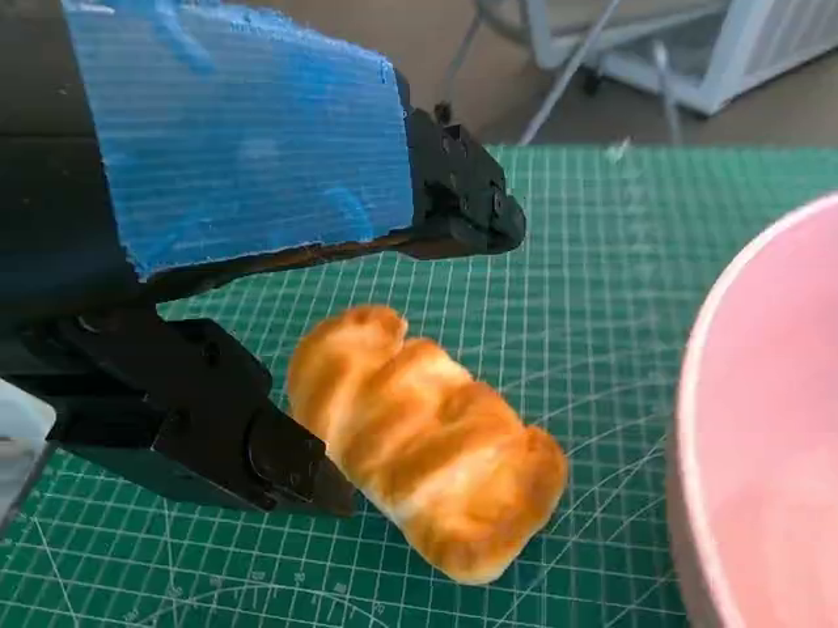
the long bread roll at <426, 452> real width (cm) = 5.7
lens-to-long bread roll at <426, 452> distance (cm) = 16.6
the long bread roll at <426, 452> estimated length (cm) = 10.7
